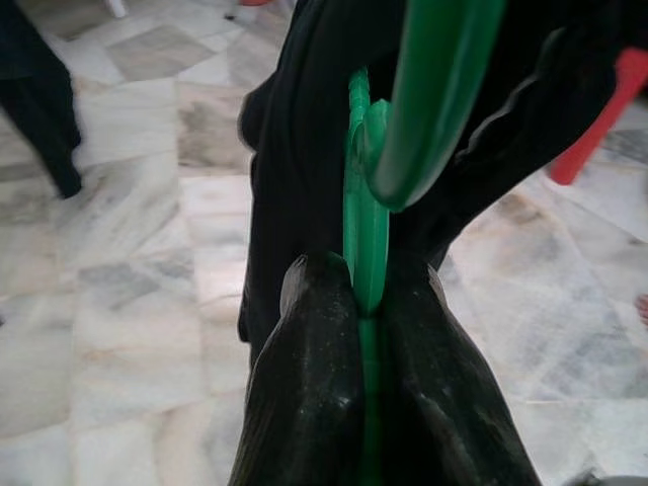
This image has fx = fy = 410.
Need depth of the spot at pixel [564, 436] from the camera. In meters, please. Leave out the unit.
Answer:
0.817
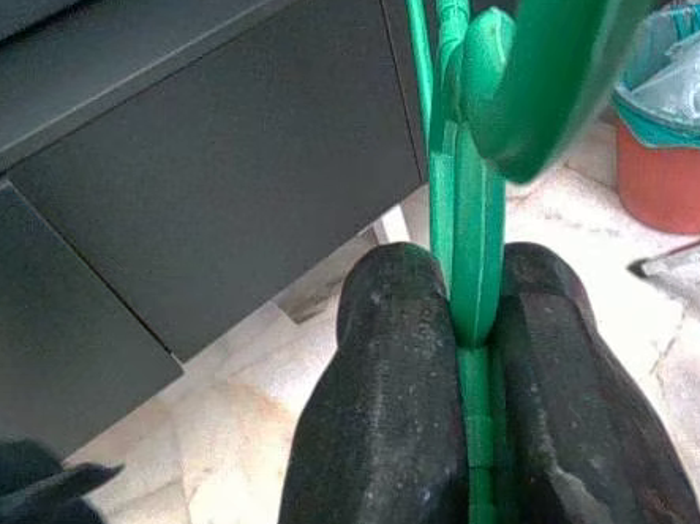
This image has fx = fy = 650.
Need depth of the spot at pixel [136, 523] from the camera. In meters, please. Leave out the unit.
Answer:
0.884
